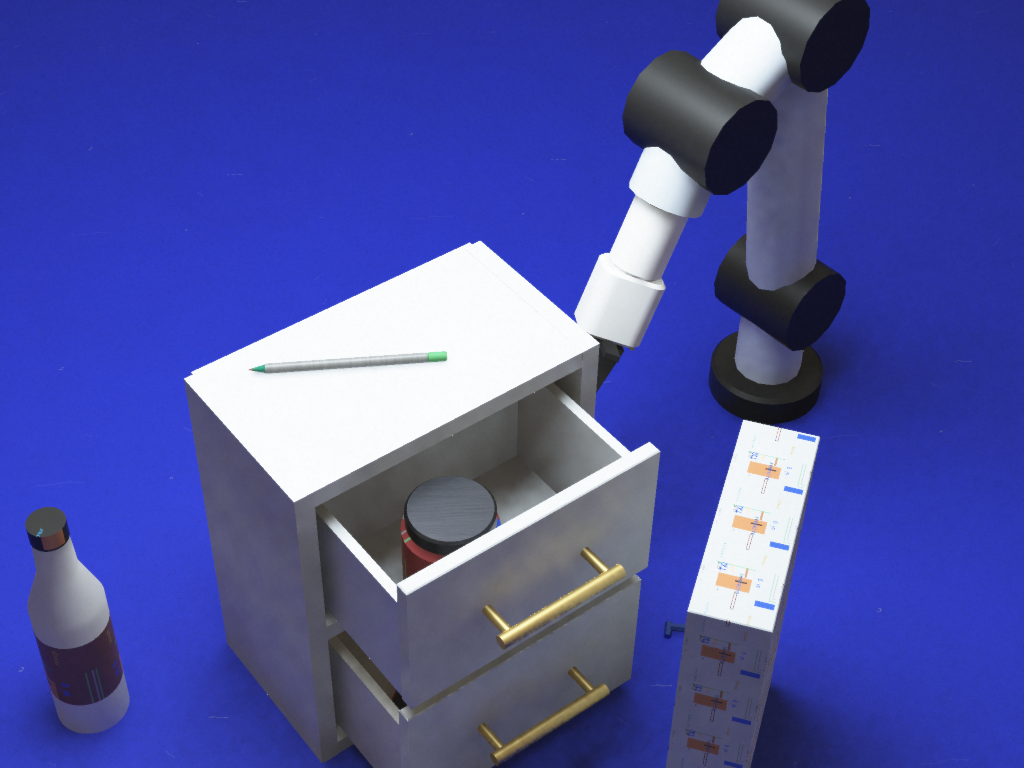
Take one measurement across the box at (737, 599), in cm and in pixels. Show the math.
Physical size ~ 6.1 cm
Edge pixels: (693, 591), (784, 609)
Size in the image = sqrt((784 - 693)**2 + (609 - 591)**2) = 93 px
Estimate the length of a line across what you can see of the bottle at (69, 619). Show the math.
Physical size ~ 5.9 cm
Edge pixels: (33, 630), (108, 609)
Size in the image = sqrt((108 - 33)**2 + (630 - 609)**2) = 78 px
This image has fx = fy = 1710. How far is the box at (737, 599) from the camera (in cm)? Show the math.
Depth = focal length * physical size / size in the image = 1710 * 6.1 / 93 = 112.2 cm
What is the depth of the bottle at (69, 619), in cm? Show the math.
Depth = focal length * physical size / size in the image = 1710 * 5.9 / 78 = 129.3 cm
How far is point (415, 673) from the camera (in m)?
1.210
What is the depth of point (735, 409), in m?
1.686
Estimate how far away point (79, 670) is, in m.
1.357
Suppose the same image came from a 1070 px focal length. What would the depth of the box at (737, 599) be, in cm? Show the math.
Depth = focal length * physical size / size in the image = 1070 * 6.1 / 93 = 70.2 cm
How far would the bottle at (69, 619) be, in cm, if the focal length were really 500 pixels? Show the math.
Depth = focal length * physical size / size in the image = 500 * 5.9 / 78 = 37.8 cm
